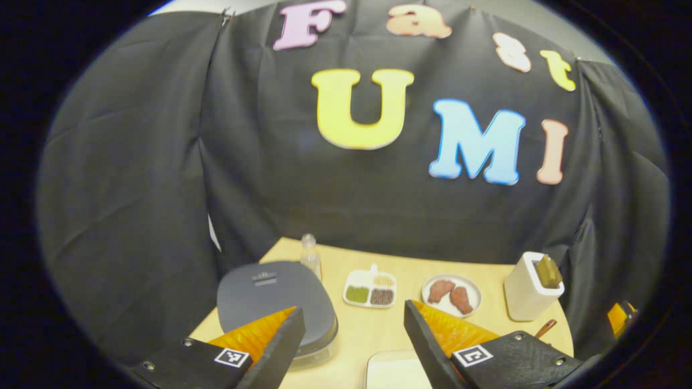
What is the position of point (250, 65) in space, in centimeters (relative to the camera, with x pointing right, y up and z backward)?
(-39.6, 61.1, -66.5)

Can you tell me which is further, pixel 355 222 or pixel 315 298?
pixel 355 222

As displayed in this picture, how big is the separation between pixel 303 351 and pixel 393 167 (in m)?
0.66

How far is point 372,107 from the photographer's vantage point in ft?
2.18

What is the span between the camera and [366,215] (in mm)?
807

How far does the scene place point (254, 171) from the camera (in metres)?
0.83

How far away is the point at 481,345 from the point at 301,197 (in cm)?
81.9

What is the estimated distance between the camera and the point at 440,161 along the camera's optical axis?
0.68m

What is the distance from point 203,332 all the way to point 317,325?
0.40 meters

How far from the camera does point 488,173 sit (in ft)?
2.13

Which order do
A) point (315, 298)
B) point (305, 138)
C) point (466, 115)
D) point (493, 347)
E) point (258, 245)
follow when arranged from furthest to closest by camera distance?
point (258, 245)
point (305, 138)
point (466, 115)
point (315, 298)
point (493, 347)

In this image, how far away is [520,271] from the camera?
0.47 m

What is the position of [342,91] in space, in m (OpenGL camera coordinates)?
(-0.015, 0.406, -0.658)

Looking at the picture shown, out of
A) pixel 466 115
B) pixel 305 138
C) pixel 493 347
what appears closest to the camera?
pixel 493 347

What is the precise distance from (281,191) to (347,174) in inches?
11.47

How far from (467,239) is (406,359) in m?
0.59

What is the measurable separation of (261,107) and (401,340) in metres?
1.00

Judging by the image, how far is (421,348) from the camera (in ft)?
0.29

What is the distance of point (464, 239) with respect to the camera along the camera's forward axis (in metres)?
0.75

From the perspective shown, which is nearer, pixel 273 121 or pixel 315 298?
pixel 315 298

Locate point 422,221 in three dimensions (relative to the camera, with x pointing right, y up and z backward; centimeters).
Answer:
(29.0, -11.2, -76.3)

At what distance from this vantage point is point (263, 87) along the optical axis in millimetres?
704

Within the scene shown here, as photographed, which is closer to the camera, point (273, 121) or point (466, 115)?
point (466, 115)
